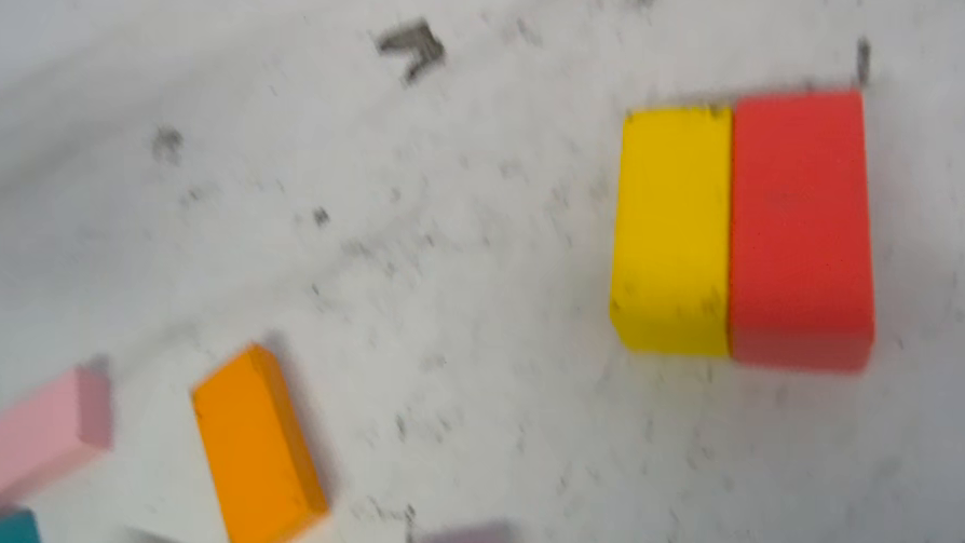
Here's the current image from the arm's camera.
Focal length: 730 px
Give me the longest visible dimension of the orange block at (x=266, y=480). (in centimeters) About 5.8 cm
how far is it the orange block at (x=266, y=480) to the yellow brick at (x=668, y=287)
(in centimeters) About 13.1 cm
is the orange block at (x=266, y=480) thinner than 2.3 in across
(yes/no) Yes
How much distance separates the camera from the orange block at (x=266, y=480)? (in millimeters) About 223 mm
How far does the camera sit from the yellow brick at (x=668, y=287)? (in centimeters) About 18.1 cm
